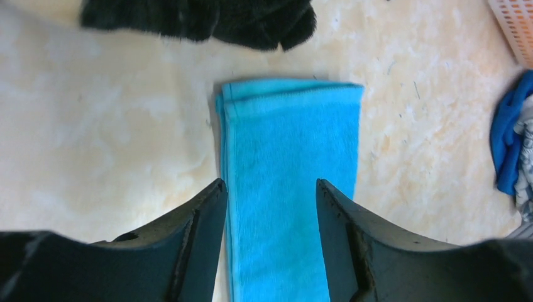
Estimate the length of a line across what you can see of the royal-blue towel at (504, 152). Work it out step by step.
Actual size ≈ 17.0 cm
Opposite edges: (498, 188), (515, 89)
Size in pixels = √((515 - 498)² + (188 - 89)²) = 100 px
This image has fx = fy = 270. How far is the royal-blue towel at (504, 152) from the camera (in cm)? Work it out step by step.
Distance = focal length × actual size / size in pixels = 270 × 17.0 / 100 = 45.9 cm
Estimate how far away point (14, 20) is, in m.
0.143
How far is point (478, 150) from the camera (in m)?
0.419
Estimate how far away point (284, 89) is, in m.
0.224
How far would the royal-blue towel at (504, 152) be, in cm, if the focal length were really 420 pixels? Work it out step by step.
Distance = focal length × actual size / size in pixels = 420 × 17.0 / 100 = 71.4 cm
